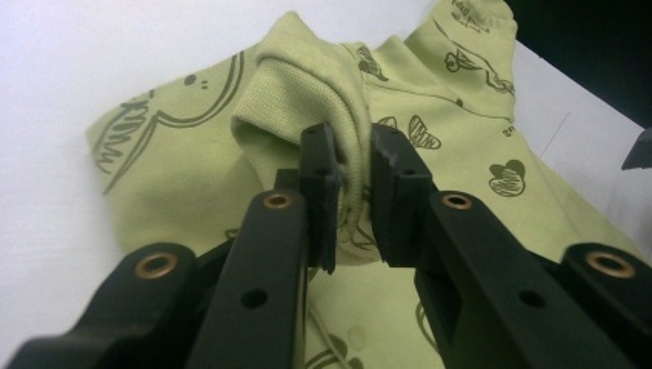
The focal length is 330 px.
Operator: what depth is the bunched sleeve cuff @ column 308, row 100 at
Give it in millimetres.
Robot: about 121 mm
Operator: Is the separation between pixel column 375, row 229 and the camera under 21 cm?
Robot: yes
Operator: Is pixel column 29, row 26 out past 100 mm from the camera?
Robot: yes
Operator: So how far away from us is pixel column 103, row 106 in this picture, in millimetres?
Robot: about 174 mm
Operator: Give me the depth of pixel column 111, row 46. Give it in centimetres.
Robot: about 20 cm
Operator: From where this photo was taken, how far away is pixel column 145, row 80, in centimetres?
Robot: about 19 cm
